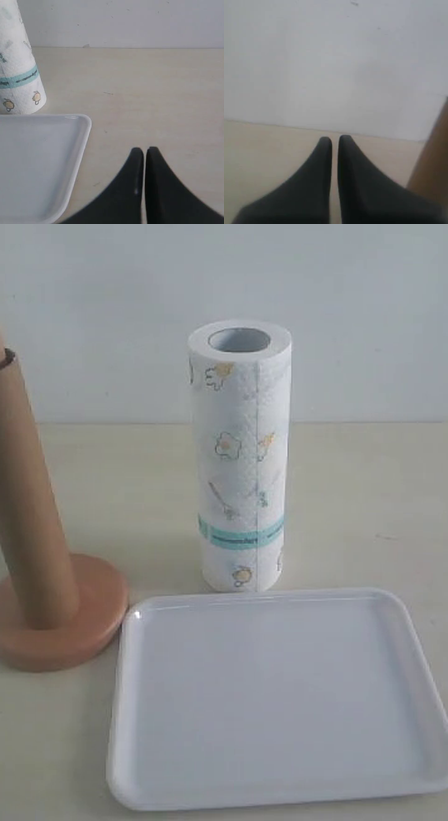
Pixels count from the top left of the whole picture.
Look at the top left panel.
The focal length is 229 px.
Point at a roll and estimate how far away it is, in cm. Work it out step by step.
Location: (19, 70)
Edge pixels: (22, 19), (22, 114)
Apparent size = 114 - 19 = 95 px
True size ~ 16.2 cm
Depth = focal length * true size / apparent size = 229 * 16.2 / 95 = 39.1 cm
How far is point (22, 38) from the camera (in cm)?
37.0
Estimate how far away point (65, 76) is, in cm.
54.0
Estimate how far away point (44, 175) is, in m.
0.316
